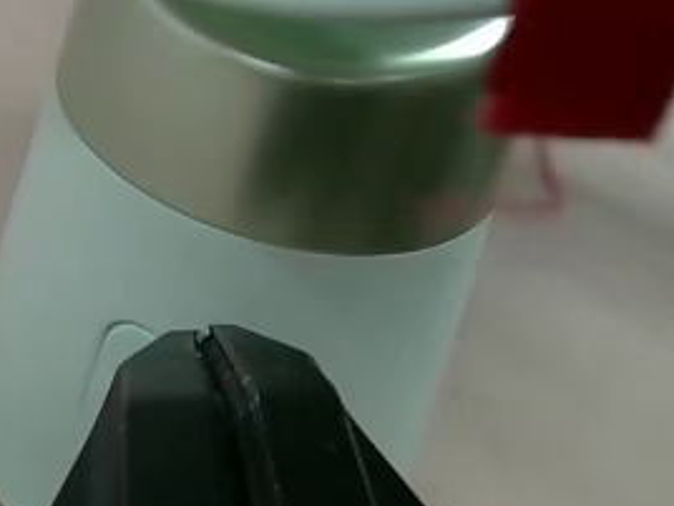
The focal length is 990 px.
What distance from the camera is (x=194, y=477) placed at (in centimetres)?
6.7

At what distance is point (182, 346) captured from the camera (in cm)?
9.7

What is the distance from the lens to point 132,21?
11.0 centimetres

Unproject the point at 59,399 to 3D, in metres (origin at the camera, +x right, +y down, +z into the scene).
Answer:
(-0.037, 0.019, 0.128)

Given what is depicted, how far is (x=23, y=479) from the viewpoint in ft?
0.447

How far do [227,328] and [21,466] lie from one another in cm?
5.5

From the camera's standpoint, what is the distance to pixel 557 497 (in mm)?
190

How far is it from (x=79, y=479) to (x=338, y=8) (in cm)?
4.1

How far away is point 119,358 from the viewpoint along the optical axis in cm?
12.1

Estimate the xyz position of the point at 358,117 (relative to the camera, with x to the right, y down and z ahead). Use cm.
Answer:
(0.2, -1.4, 10.8)

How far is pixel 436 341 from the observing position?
136 millimetres

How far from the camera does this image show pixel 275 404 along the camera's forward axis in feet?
0.243

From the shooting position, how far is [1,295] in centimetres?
13.5

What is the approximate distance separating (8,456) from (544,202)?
0.187 m

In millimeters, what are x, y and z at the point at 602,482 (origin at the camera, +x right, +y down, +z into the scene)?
(50, 44, 200)

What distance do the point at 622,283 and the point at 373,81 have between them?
6.88 inches
